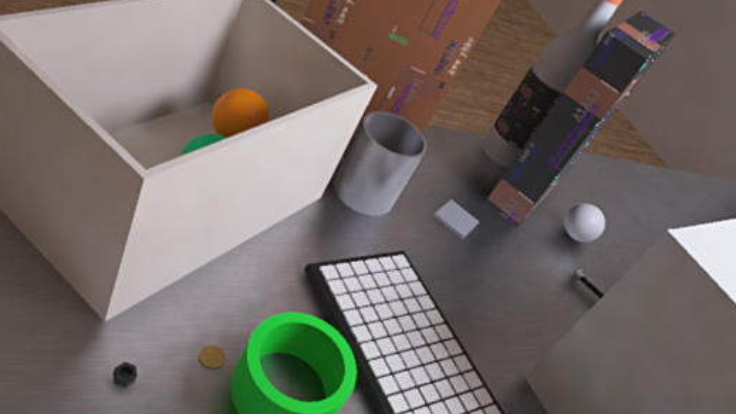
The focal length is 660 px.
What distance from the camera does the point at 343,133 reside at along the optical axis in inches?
27.68

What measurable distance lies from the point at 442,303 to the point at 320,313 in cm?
15.5

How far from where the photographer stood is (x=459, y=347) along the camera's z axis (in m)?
0.686

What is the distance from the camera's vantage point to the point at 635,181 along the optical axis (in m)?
1.170

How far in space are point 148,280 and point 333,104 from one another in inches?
9.14

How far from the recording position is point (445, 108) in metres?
2.673

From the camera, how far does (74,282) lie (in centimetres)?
57.1

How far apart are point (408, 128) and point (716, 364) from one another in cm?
41.8

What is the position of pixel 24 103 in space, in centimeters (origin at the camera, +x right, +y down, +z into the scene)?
(-26.8, -8.1, 51.4)

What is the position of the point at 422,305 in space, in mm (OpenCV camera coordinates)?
(59, 104, 708)

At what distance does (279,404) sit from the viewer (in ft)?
1.712

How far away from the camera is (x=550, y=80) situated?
0.921m

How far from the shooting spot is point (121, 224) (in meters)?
0.498

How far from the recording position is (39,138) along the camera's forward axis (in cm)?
52.1

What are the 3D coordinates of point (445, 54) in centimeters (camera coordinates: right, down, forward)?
(9.2, -18.0, 76.8)
